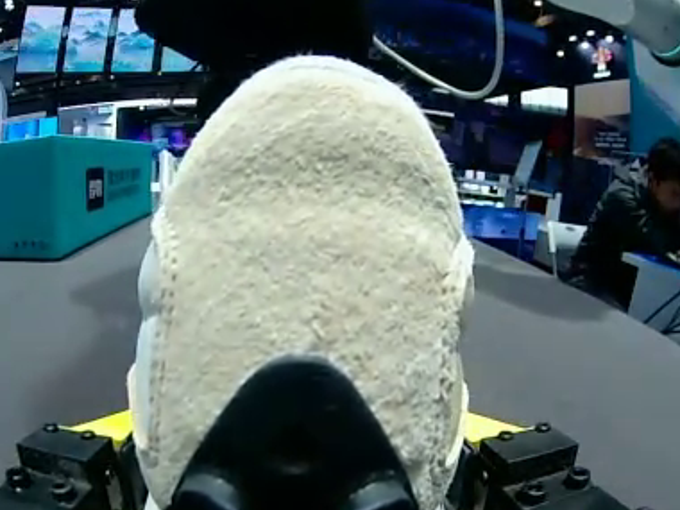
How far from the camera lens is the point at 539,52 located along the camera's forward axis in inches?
151.34

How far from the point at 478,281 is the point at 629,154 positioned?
16.475 ft

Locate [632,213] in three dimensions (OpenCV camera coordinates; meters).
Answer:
(1.055, -0.162, 1.057)

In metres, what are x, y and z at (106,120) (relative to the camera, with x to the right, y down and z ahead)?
(-3.325, -2.002, 4.481)

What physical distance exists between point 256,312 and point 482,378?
0.17 metres

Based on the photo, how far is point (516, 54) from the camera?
3.77 m

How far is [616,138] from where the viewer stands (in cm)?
381.1

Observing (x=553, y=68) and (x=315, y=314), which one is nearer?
(x=315, y=314)

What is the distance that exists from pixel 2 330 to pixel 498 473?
28.6 cm

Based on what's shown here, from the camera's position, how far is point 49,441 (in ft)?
0.20

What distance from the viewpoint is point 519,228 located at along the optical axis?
8.390ft

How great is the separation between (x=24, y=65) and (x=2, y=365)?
20.858ft

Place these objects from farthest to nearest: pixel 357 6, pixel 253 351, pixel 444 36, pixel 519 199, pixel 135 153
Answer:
1. pixel 444 36
2. pixel 519 199
3. pixel 135 153
4. pixel 357 6
5. pixel 253 351

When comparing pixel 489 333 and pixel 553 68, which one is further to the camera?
pixel 553 68

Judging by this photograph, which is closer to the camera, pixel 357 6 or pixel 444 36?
pixel 357 6

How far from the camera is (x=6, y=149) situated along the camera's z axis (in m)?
0.28

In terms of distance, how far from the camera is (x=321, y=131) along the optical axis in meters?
0.07

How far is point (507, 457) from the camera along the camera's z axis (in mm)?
69

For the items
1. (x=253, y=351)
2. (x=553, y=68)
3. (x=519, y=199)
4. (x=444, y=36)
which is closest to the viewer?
(x=253, y=351)

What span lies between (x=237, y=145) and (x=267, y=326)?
0.03 metres

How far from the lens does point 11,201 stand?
301 millimetres

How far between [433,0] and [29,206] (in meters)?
3.94

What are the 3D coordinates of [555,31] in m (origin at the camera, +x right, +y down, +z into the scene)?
(2.918, -3.000, 3.799)
